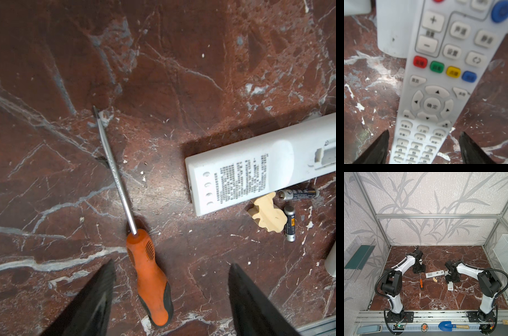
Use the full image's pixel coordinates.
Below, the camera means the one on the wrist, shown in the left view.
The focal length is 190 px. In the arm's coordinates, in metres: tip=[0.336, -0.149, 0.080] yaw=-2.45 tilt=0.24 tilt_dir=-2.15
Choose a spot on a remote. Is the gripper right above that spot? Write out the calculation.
Remote: at (252, 171)
Where the gripper would land: (148, 197)
Error right in the image ≈ 0.079 m
Error up in the image ≈ 0.024 m
Image right, in the arm's axes = (cos(yaw), sin(yaw)) = (cos(-2.45), sin(-2.45)) = (-0.770, -0.638)
Image up, in the arm's axes = (-sin(yaw), cos(yaw)) = (0.638, -0.770)
Move = error right * image right + error up * image up = 0.079 * (-0.770, -0.638) + 0.024 * (0.638, -0.770) = (-0.046, -0.069) m
Target = tip + move = (0.336, -0.149) + (-0.046, -0.069) = (0.290, -0.218) m
Distance to move = sqrt((-0.046)^2 + (-0.069)^2) = 0.083 m
Lined up (within 0.02 m)? 0.083 >= 0.02, so no
